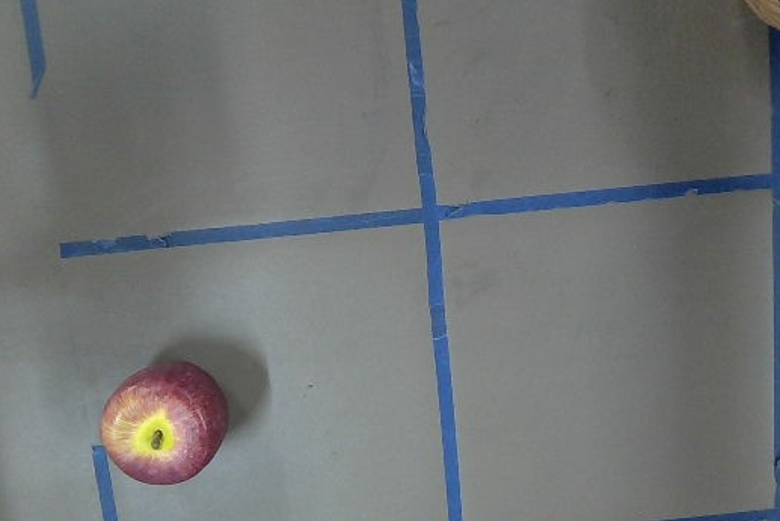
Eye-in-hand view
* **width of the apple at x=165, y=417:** 3 in
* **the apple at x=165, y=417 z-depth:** 17 in
